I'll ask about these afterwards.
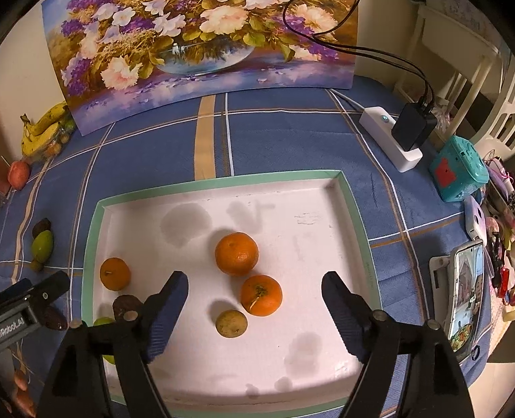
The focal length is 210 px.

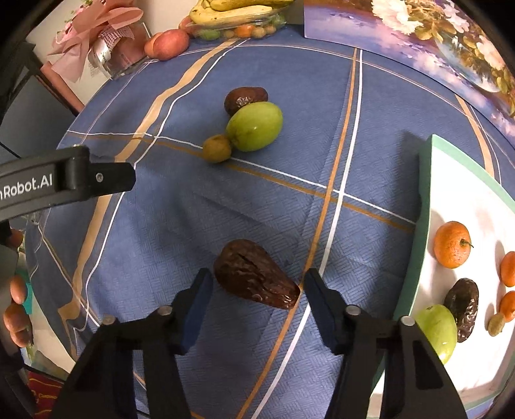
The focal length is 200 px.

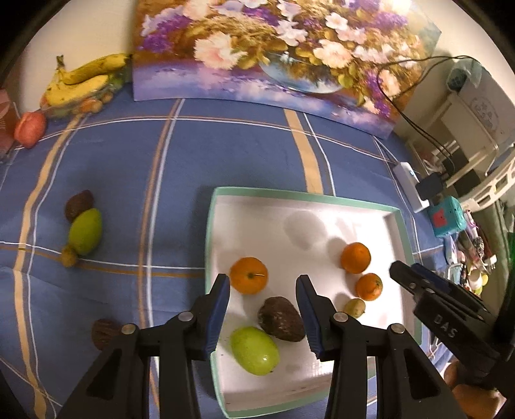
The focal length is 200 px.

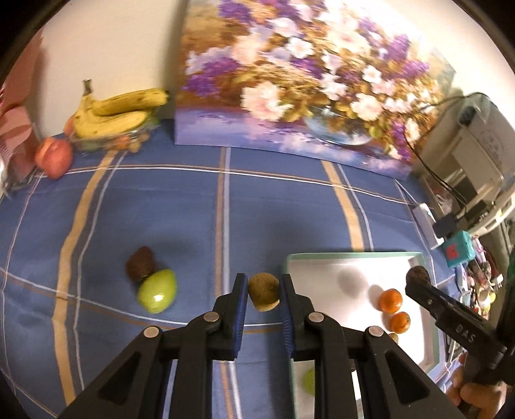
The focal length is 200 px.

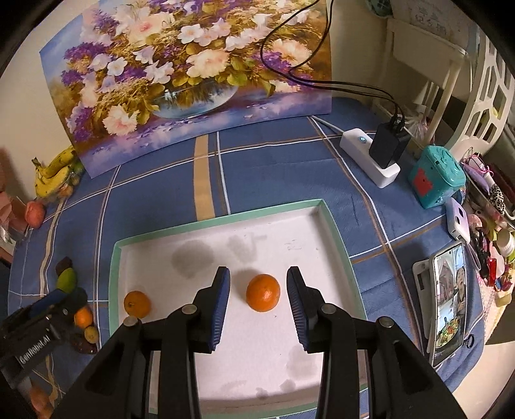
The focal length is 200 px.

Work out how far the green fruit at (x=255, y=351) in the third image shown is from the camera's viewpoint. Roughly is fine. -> Maybe 138 millimetres.
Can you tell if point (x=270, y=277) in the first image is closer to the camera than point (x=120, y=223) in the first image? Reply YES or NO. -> YES
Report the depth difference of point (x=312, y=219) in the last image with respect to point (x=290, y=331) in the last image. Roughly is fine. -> 63 millimetres more distance.
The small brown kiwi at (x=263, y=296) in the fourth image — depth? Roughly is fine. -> It's about 122 millimetres away.
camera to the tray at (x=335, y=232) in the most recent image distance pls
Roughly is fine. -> Close to 213 millimetres.
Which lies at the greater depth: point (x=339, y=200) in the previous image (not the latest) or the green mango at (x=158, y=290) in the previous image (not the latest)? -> That's point (x=339, y=200) in the previous image (not the latest).
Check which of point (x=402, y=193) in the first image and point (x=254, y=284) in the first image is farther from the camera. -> Point (x=402, y=193) in the first image is the farther one.
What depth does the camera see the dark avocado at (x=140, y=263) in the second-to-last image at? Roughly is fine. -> Roughly 181 millimetres from the viewpoint.
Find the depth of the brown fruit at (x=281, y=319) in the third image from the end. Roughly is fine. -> Looks like 158 millimetres.
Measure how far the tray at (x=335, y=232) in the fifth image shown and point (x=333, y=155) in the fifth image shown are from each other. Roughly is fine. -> Roughly 160 millimetres.
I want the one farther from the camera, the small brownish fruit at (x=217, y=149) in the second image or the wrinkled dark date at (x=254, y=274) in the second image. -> The small brownish fruit is further away.
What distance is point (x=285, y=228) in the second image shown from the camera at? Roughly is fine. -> I'd say 134 millimetres.
